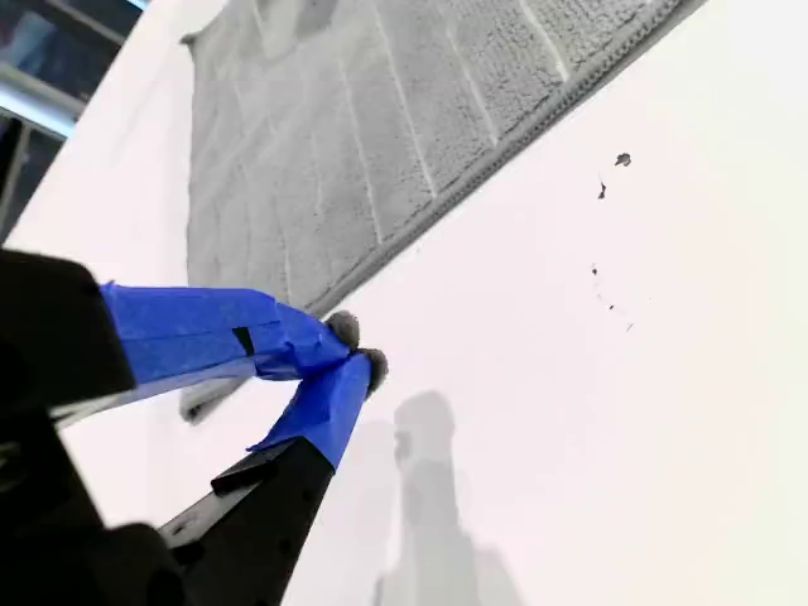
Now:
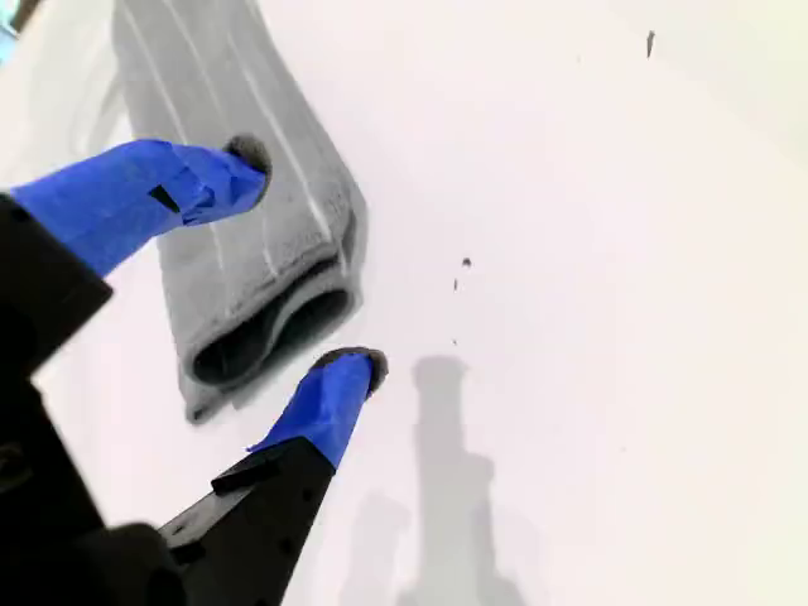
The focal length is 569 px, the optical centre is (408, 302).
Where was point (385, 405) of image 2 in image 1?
[474, 340]
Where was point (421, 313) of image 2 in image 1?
[530, 216]
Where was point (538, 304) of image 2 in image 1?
[720, 194]
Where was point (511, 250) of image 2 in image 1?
[678, 115]
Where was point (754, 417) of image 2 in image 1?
out of view
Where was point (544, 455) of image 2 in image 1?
[720, 427]
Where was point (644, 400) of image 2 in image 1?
out of view
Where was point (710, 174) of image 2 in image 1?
out of view
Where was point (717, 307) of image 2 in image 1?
out of view
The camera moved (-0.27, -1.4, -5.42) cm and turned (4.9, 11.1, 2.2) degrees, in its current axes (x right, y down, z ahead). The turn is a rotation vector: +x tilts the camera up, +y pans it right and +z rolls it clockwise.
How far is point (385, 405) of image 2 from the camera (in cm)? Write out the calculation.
In image 1: (474, 340)
Lens distortion: small
With the camera's turn undone = (474, 340) rotated by (-4.9, -11.1, -2.2) degrees = (366, 389)
Disparity in x = 366 - 385 = -19 px
Pixels from centre = 366 - 408 = -42 px
Depth = (focal length * move right - pixels from centre * move ahead) / disparity = (569 * (-0.27) - (-42) * (-5.42)) / (-19) = (-153.63 - 227.64) / (-19) = -381.27 / (-19) = 20.1 cm
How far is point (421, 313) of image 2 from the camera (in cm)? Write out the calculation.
In image 1: (530, 216)
Lens distortion: small
With the camera's turn undone = (530, 216) rotated by (-4.9, -11.1, -2.2) degrees = (415, 264)
Disparity in y = 264 - 313 = -49 px
Pixels from centre = 264 - 302 = -38 px
Depth = (focal length * move down - pixels from centre * move ahead) / disparity = (569 * (-1.4) - (-38) * (-5.42)) / (-49) = (-796.6 - 205.96) / (-49) = -1002.56 / (-49) = 20.5 cm
